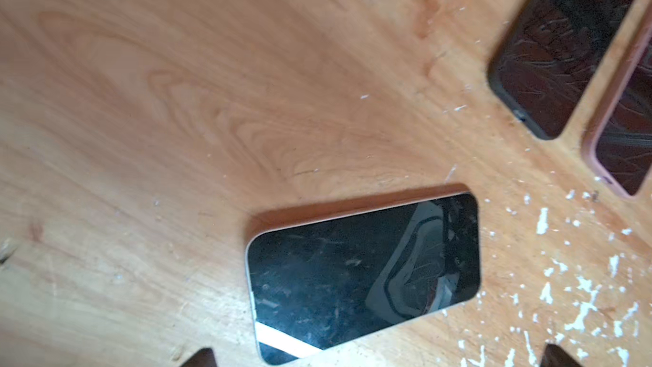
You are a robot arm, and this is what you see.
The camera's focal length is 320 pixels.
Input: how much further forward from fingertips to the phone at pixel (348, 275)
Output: 8.3 cm more.
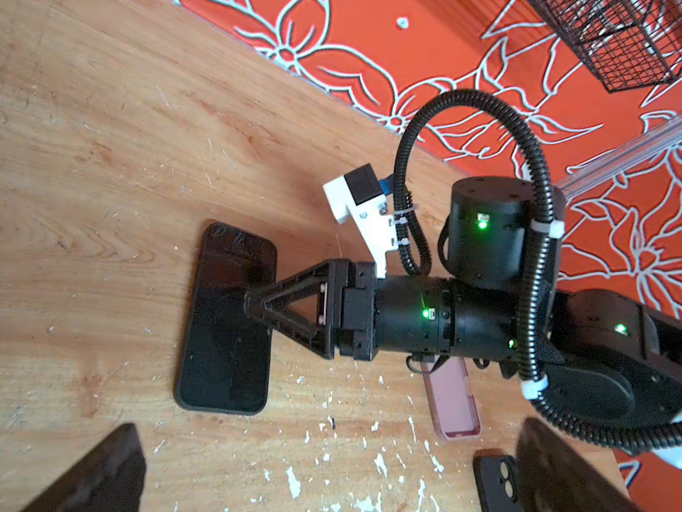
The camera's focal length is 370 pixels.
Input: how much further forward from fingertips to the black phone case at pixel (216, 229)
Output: 25.2 cm more.
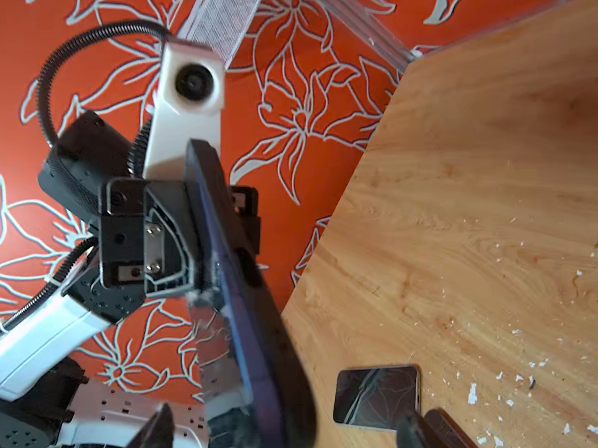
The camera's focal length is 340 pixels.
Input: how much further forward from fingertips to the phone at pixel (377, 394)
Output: 24.5 cm more.
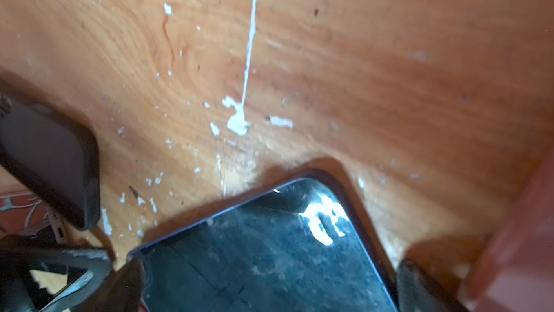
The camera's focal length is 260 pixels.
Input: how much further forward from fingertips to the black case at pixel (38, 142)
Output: 11.3 cm more.
